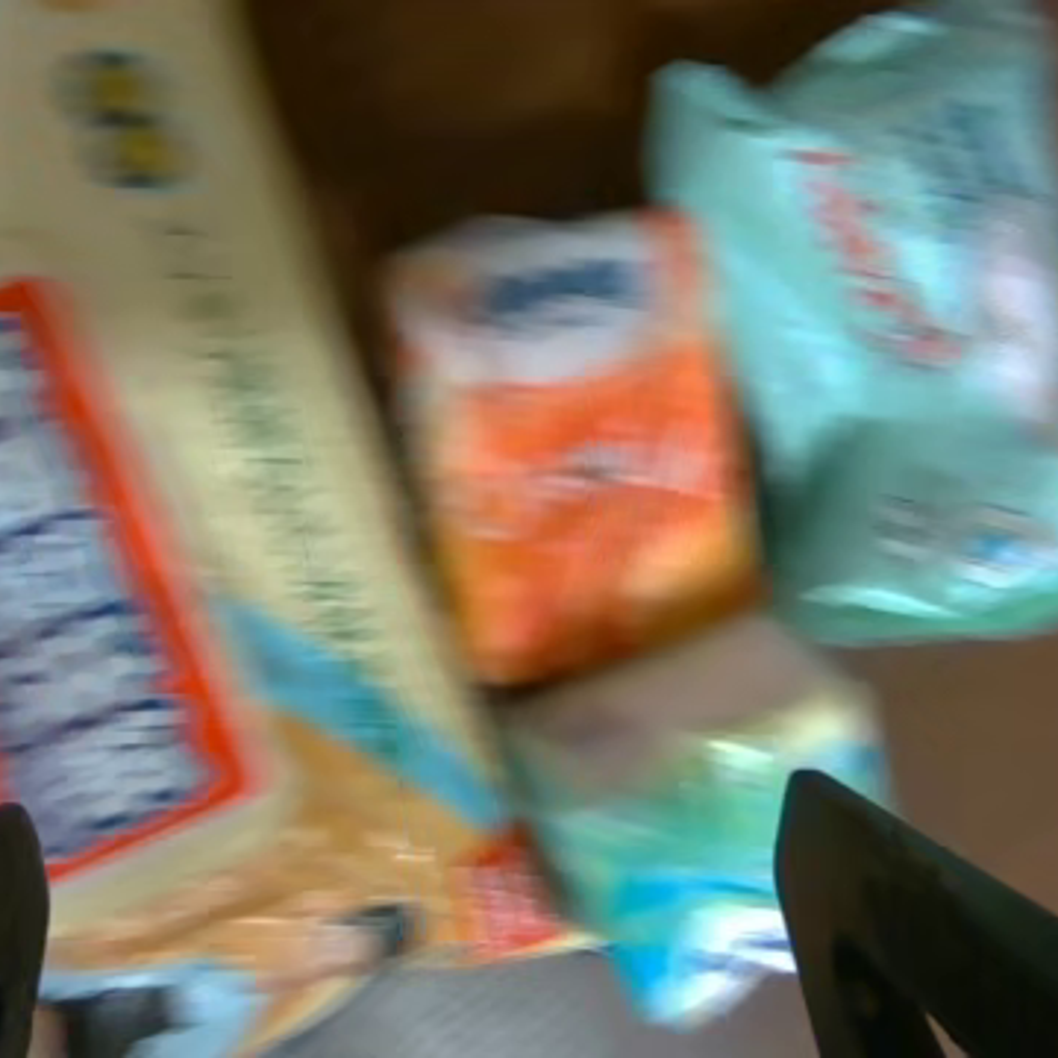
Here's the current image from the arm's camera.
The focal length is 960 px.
**is the packet at <577, 454> thinner than 3 inches across
Yes or no?**
Yes.

